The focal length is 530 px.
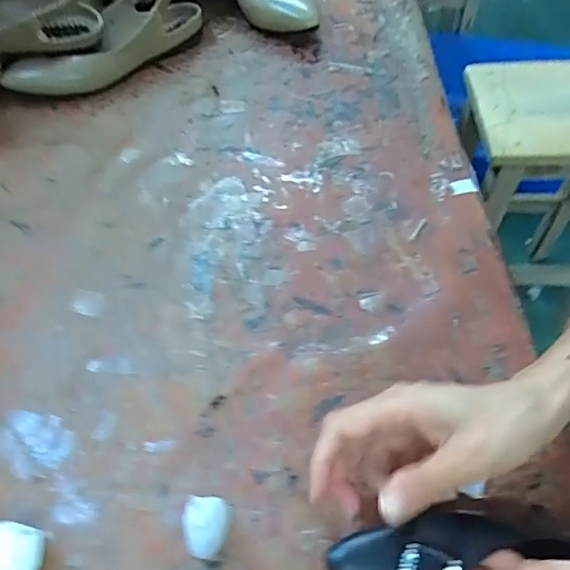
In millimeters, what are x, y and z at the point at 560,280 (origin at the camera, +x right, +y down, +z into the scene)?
(559, -6, 1113)

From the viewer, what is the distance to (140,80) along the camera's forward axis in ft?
2.02

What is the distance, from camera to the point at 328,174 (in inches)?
20.74

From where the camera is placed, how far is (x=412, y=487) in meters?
0.26

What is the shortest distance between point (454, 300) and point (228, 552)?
25.8cm

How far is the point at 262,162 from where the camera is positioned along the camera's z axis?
0.54 m

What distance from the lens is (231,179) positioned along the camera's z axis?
20.68 inches

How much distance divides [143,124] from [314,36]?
9.11 inches

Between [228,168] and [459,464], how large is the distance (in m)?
0.37

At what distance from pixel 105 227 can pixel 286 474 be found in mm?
288

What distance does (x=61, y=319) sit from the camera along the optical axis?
426 mm

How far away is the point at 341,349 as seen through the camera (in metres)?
0.41

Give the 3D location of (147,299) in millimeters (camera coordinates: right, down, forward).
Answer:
(-117, 12, 444)

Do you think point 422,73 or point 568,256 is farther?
point 568,256

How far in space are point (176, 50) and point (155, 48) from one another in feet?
0.09

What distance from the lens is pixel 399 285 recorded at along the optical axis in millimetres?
445

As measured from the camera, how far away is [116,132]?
584 mm

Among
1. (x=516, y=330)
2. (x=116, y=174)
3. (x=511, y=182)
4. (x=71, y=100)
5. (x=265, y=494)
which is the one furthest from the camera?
(x=511, y=182)

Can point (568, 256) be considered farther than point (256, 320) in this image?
Yes

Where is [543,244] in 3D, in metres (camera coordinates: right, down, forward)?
(0.615, -0.094, 1.311)

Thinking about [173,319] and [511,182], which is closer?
[173,319]

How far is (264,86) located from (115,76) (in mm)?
172

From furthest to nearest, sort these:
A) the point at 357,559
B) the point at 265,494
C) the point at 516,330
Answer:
1. the point at 516,330
2. the point at 265,494
3. the point at 357,559
